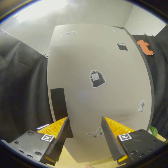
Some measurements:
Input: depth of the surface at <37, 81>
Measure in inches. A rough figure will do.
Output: Looking through the camera, the surface at <37, 81> is about 30 in away.
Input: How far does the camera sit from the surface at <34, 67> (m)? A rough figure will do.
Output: The surface at <34, 67> sits 0.74 m from the camera.
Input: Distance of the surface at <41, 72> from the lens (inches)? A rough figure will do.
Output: The distance from the camera to the surface at <41, 72> is 34 in.
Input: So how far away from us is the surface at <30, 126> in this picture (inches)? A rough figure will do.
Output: The z-distance from the camera to the surface at <30, 126> is 19 in.
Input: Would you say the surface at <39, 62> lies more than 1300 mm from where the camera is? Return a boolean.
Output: false
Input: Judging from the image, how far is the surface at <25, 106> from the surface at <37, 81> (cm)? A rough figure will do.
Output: The distance separating the surface at <25, 106> and the surface at <37, 81> is roughly 36 cm.
